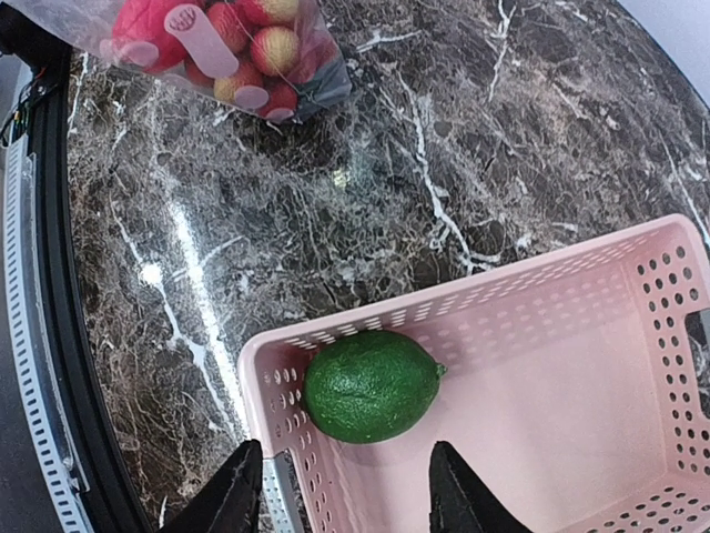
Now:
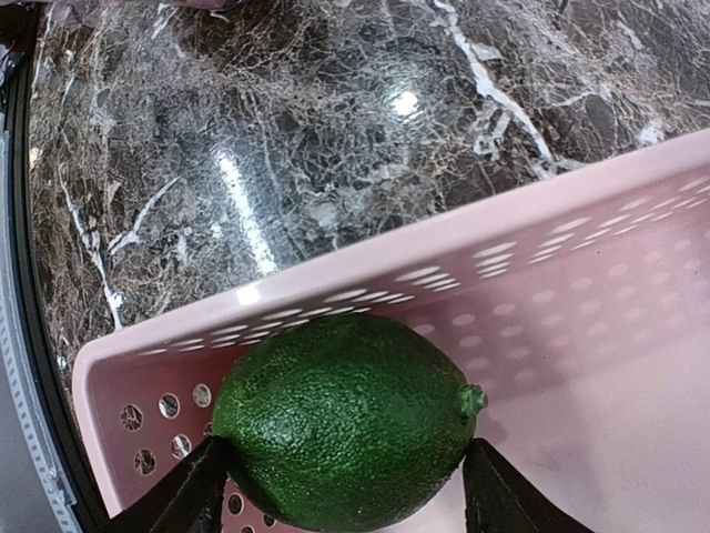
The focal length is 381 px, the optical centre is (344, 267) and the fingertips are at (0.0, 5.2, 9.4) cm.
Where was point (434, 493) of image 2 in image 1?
[424, 412]
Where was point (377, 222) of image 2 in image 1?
[376, 279]
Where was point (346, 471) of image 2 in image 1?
[394, 395]
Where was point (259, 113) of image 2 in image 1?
[306, 206]
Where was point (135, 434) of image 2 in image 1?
[269, 389]
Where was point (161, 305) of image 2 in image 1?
[222, 320]
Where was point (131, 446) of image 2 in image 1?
[268, 395]
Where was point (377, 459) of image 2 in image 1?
[406, 390]
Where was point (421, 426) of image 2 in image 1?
[423, 377]
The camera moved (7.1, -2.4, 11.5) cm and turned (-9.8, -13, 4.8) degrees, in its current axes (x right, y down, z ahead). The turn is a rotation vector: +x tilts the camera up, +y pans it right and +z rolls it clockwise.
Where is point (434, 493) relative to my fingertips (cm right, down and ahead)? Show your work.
Same point in image 1: (424, 412)
Lens distortion: too large to triangulate
Depth ~ 8.6 cm
Right of the camera ~ 2.4 cm
Down from the camera ~ 5.9 cm
From the fingertips = (right, down, depth) - fingertips = (2.4, 5.9, 8.6) - (0.0, 5.2, 9.4) = (2.4, 0.7, -0.8) cm
Is that point where the fingertips would close? maybe
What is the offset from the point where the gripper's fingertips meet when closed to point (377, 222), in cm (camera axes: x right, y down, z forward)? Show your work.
Same point in image 1: (376, 279)
Lens distortion: small
With the camera's turn undone = (376, 279) rotated by (9.8, 13, -4.8) degrees = (465, 206)
Shift in x = 465 - 377 = 88 px
Pixels from centre = 465 - 344 = 121 px
Depth = (focal length * move right - pixels from centre * move ahead) / shift = (381 * 7.1 - 121 * 11.5) / 88 = (2705.1 - 1391.5) / 88 = 1313.6 / 88 = 14.9 cm
Right of the camera = (x - centre x) * depth / focal length = (377 - 344) * 14.9 / 381 = 1.3 cm
Down from the camera = (y - centre y) * depth / focal length = (222 - 267) * 14.9 / 381 = -1.8 cm
From the fingertips = (right, down, depth) - fingertips = (1.3, -1.8, 14.9) - (0.0, 5.2, 9.4) = (1.3, -7.0, 5.5) cm
Is that point where the fingertips would close? no
